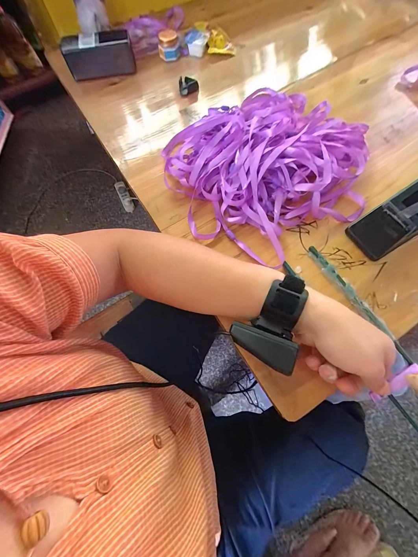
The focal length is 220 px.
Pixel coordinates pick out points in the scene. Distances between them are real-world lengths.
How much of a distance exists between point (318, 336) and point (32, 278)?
261 mm

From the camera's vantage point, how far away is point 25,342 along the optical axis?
18.6 cm

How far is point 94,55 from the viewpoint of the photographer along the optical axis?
451 millimetres

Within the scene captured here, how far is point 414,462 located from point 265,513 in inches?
34.72

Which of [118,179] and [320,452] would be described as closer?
[320,452]

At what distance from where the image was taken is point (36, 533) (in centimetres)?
12.9

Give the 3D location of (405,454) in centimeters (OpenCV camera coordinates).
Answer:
(74.2, 66.4, 84.7)

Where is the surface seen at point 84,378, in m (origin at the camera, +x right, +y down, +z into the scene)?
(-0.116, 0.093, 0.208)

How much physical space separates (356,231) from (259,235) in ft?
0.428

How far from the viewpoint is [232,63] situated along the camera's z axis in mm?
501

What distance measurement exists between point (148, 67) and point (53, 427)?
64.2cm

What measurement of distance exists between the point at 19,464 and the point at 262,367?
0.222m

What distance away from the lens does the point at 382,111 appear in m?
0.421

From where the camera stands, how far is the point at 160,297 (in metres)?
0.280

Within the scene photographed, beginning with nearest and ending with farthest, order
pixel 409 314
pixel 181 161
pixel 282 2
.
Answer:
pixel 409 314 → pixel 181 161 → pixel 282 2

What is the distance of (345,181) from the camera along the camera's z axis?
35.2 cm

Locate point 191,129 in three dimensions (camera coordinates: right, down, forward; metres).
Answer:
(-0.029, -0.239, 0.358)

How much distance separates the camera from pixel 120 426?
0.677 ft

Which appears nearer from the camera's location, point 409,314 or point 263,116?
point 409,314

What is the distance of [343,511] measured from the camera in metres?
0.740

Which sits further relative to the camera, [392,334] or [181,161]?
[181,161]

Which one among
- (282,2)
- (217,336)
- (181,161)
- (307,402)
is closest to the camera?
(307,402)

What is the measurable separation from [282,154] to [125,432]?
0.391 m
